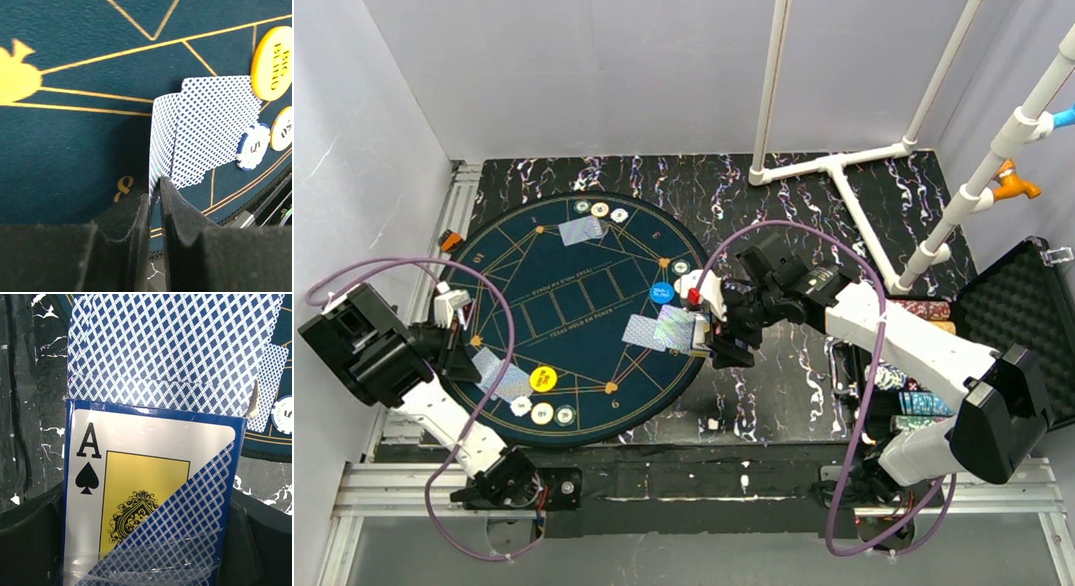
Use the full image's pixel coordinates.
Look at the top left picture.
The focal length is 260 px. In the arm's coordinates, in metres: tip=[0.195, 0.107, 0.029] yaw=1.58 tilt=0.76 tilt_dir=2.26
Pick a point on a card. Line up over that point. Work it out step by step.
Card: pixel (162, 142)
Going straight down, the gripper lands at: (155, 179)
Error right in the picture: about 0.005 m
Error up in the picture: about 0.021 m
Picture right, in the arm's axes = (cos(yaw), sin(yaw)) = (cos(1.58), sin(1.58)) = (-0.009, 1.000)
Picture up, in the arm's axes = (-sin(yaw), cos(yaw)) = (-1.000, -0.009)
Move = error right * picture right + error up * picture up = 0.005 * (-0.009, 1.000) + 0.021 * (-1.000, -0.009) = (-0.021, 0.005) m
Target = tip + move = (0.195, 0.107) + (-0.021, 0.005) = (0.174, 0.112) m
Length of the move = sqrt((-0.021)^2 + 0.005^2) = 0.022 m
Lined up to begin with (within 0.02 m)? 0.022 >= 0.02, so no
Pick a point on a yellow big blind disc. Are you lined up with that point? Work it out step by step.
Yellow big blind disc: pixel (275, 63)
Going straight down, the gripper lands at: (155, 179)
Error right in the picture: about 0.101 m
Error up in the picture: about 0.057 m
Picture right, in the arm's axes = (cos(yaw), sin(yaw)) = (cos(1.58), sin(1.58)) = (-0.009, 1.000)
Picture up, in the arm's axes = (-sin(yaw), cos(yaw)) = (-1.000, -0.009)
Move = error right * picture right + error up * picture up = 0.101 * (-0.009, 1.000) + 0.057 * (-1.000, -0.009) = (-0.058, 0.100) m
Target = tip + move = (0.195, 0.107) + (-0.058, 0.100) = (0.137, 0.207) m
Length of the move = sqrt((-0.058)^2 + 0.100^2) = 0.116 m
Lined up (within 0.02 m)? 0.116 >= 0.02, so no
